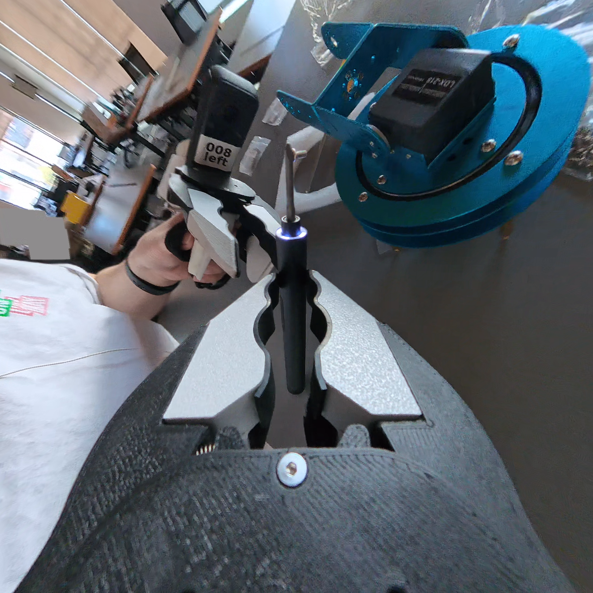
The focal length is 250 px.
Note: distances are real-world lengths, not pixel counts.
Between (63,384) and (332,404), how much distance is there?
293 mm

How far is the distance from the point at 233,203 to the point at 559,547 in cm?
31.0

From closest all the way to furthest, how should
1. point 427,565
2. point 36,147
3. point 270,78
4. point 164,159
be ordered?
point 427,565 < point 270,78 < point 164,159 < point 36,147

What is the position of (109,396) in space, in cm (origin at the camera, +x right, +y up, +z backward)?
(-19.5, -10.4, -25.9)

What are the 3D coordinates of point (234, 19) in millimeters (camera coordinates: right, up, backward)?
(-799, 3553, -3196)

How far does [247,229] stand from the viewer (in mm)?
230

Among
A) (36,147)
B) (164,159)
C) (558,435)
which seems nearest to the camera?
(558,435)

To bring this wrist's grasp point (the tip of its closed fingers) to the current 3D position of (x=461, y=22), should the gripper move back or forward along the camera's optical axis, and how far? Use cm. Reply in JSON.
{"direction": "forward", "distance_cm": 8.3}

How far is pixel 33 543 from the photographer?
0.170 meters

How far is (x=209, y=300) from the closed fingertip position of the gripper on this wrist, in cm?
24.2

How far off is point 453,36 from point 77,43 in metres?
7.379

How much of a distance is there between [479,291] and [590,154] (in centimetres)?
10.3

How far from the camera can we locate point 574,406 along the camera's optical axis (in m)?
0.132

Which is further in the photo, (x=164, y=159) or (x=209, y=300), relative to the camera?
(x=164, y=159)

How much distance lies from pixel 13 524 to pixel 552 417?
1.135 ft

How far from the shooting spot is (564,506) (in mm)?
125

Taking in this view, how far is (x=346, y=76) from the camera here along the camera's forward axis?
16.0 cm

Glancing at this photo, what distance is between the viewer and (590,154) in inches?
6.06

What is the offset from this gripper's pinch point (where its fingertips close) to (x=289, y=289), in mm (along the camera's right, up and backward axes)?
(-2, -9, 8)

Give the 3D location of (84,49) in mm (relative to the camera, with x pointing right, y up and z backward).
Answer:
(-3884, 4523, -4558)

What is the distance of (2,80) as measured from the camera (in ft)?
13.774

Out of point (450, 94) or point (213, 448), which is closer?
point (213, 448)

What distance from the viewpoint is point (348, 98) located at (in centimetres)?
16.9

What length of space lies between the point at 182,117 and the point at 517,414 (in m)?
3.708

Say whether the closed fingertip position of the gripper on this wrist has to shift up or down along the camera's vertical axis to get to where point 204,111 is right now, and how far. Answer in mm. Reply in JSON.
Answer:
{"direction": "up", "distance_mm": 146}

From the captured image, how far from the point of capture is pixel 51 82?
453.4cm

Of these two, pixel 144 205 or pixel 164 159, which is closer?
pixel 144 205
